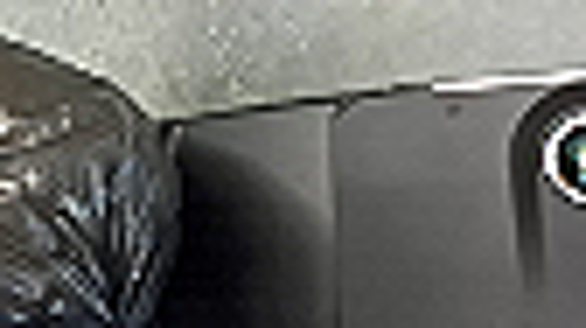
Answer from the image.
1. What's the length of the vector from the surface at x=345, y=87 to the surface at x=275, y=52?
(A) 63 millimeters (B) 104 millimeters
B
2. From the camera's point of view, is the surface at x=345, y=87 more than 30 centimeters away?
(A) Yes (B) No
A
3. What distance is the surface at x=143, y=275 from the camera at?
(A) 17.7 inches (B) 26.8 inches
A
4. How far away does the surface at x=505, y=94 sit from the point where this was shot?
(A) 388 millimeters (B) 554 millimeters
A
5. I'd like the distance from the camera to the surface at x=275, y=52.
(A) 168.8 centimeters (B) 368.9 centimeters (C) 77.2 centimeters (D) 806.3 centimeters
C
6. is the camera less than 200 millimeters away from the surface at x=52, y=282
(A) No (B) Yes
A
